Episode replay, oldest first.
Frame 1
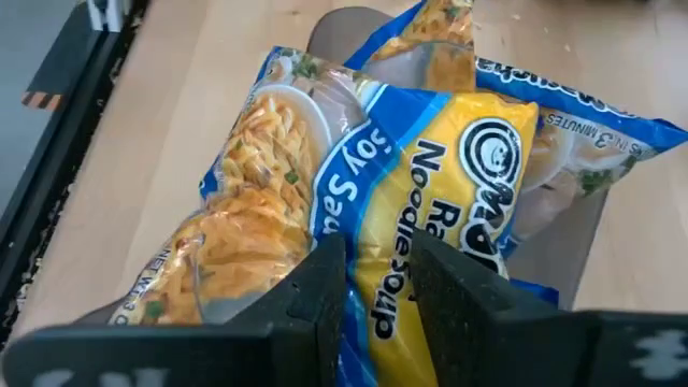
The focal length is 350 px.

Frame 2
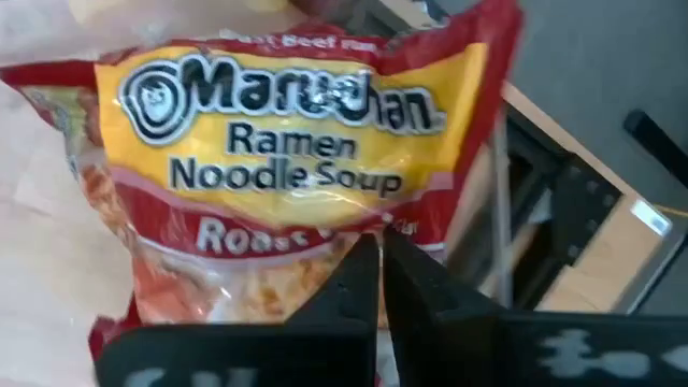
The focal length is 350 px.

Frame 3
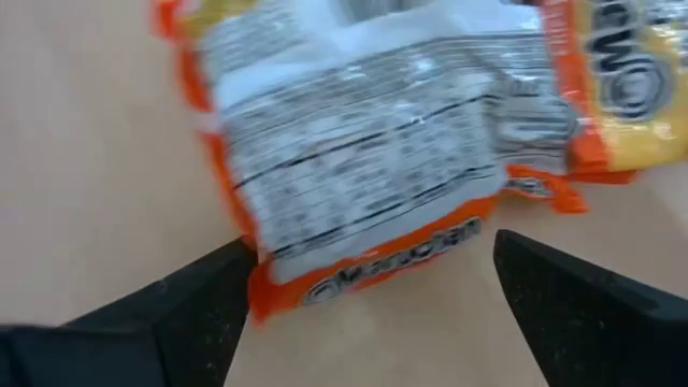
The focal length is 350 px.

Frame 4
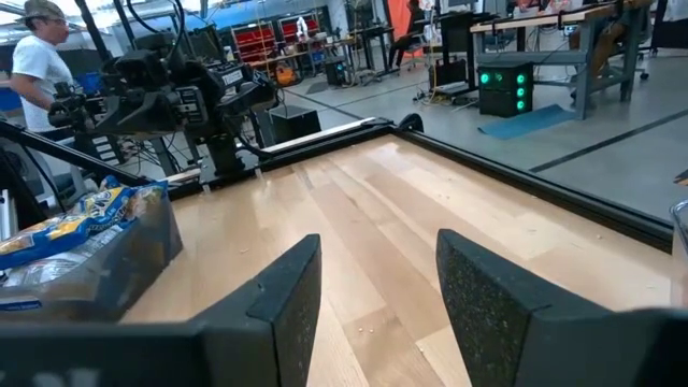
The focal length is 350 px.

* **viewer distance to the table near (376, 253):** 15 inches
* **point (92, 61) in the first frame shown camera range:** 9 inches
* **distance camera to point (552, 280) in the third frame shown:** 3 inches
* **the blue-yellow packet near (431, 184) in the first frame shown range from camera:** 4 inches
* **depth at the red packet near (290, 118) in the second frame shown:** 4 inches
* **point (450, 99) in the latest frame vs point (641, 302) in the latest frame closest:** point (641, 302) in the latest frame
